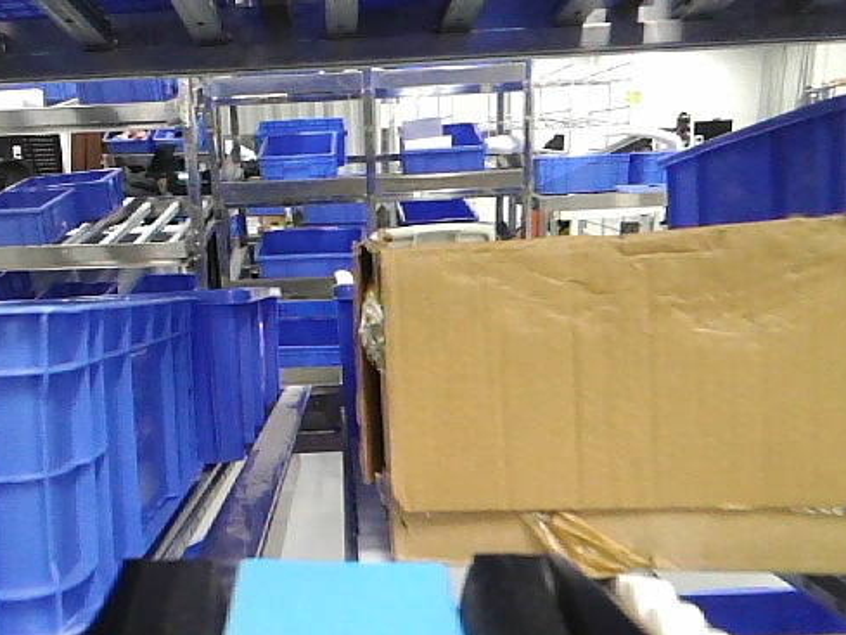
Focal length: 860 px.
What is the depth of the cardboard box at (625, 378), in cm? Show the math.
Actual size ≈ 18.0 cm
Edges: (625, 237), (625, 568)
Size in pixels = 568 - 237 = 331 px
Depth = focal length × actual size / size in pixels = 860 × 18.0 / 331 = 46.8 cm
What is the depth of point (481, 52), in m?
1.02
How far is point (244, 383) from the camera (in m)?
0.82
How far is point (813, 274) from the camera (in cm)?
44.6
